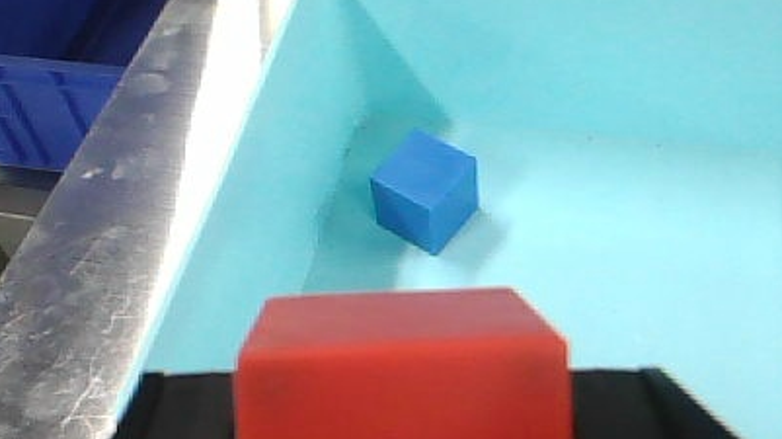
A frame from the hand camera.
**Question:** For my lab report, what is the width of the blue cube at x=426, y=198? Reply in plain English.
**Answer:** It measures about 1.9 inches.

**Question:** How far off is the blue cube at x=426, y=198 from whoever took this picture? Reply in plain English.
**Answer:** Close to 15.7 inches.

**Question:** I'm trying to figure out if the light cyan bin or the small red plastic cube at x=404, y=416 is closer to the camera. Which? Reply in plain English.
**Answer:** The small red plastic cube is closer.

